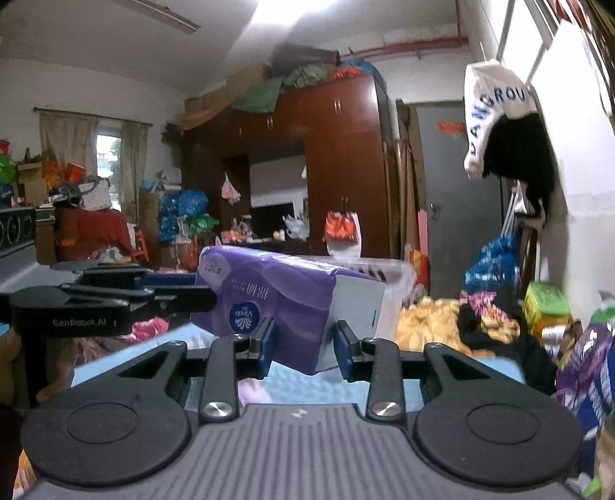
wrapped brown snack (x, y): wrapped brown snack not found
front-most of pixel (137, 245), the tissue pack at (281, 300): the tissue pack at (281, 300)
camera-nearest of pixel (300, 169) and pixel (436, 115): pixel (436, 115)
